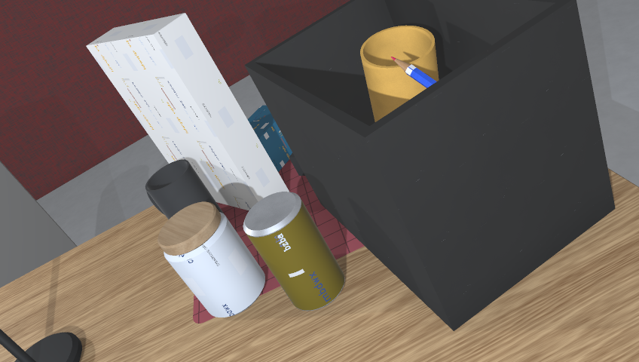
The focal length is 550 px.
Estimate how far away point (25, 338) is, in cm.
80.7
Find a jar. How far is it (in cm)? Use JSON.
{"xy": [212, 259], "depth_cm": 59.9}
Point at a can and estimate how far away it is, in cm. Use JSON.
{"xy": [295, 250], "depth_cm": 55.0}
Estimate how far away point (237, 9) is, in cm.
395.2
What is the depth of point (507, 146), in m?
0.447
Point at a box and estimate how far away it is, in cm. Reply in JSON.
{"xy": [188, 107], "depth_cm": 71.6}
